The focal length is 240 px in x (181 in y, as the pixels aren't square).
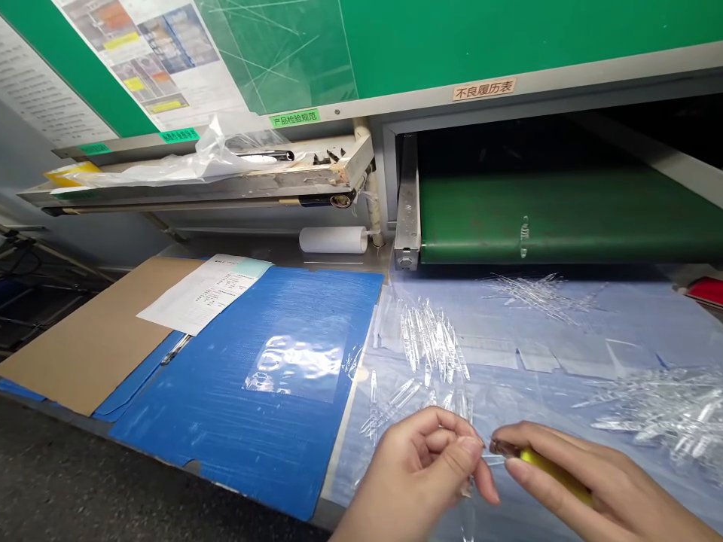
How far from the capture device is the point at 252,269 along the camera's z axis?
64.2 cm

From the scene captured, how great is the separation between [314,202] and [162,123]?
0.387m

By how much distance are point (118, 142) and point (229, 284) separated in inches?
18.34

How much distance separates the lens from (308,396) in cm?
37.2

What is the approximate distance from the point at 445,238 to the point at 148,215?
3.036 feet

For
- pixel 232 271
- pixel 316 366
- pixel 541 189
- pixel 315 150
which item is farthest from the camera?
pixel 232 271

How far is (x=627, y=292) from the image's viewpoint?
1.499 feet

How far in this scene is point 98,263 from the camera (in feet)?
4.730

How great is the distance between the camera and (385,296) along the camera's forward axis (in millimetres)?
494

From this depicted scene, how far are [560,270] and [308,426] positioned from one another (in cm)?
57.1

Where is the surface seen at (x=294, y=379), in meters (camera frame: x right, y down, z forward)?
(-0.114, 0.245, 0.394)

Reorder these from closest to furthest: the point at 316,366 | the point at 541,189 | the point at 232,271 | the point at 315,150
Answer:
1. the point at 316,366
2. the point at 315,150
3. the point at 541,189
4. the point at 232,271

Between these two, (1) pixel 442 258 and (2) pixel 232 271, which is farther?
(2) pixel 232 271

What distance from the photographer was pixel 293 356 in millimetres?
426

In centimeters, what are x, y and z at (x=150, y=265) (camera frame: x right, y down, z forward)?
(-71.5, -2.4, 76.0)

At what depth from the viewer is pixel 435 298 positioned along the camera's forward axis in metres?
0.483

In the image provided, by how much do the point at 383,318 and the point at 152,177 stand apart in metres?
0.486

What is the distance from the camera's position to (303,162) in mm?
414

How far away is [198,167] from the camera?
305 mm

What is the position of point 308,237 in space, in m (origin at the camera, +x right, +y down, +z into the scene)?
(-0.136, -0.115, 0.604)

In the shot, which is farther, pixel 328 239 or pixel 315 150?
pixel 328 239

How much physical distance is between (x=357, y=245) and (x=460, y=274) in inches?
9.72

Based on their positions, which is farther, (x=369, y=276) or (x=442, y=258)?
(x=369, y=276)
